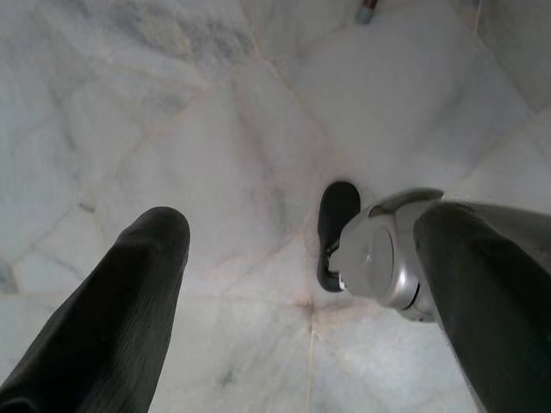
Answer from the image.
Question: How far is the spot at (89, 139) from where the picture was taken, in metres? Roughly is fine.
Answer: 0.60 metres

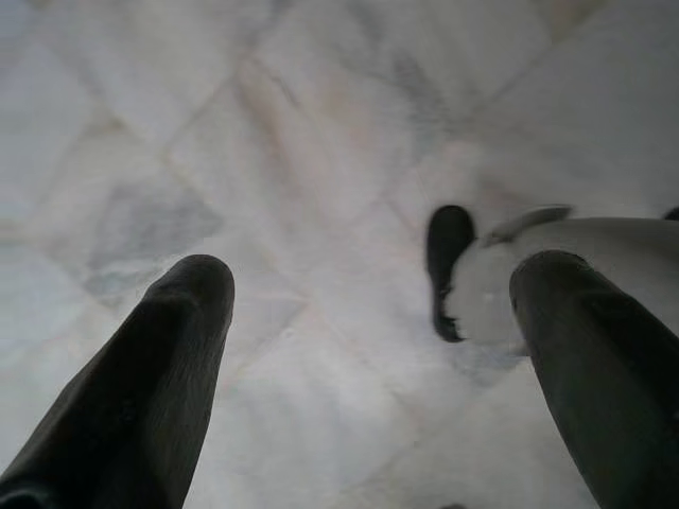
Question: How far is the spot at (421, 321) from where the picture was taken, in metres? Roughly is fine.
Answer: 0.62 metres

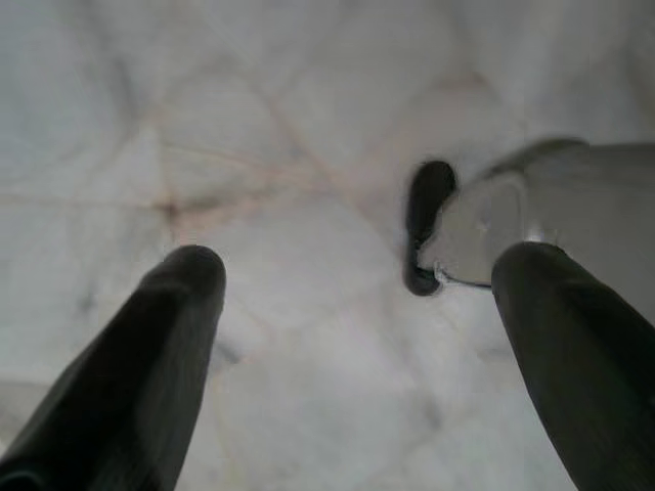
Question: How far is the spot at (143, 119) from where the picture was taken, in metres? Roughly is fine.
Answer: 0.60 metres

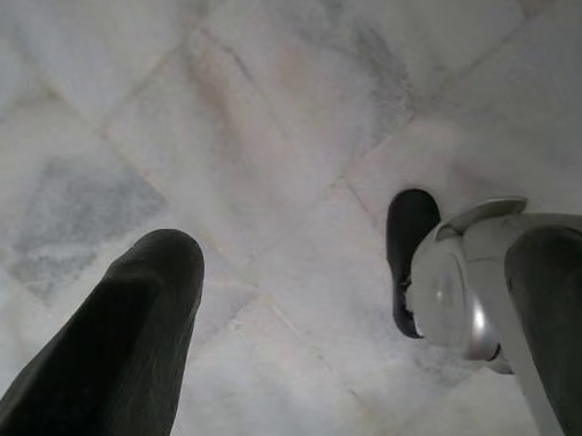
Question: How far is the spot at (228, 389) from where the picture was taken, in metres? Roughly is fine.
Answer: 0.65 metres

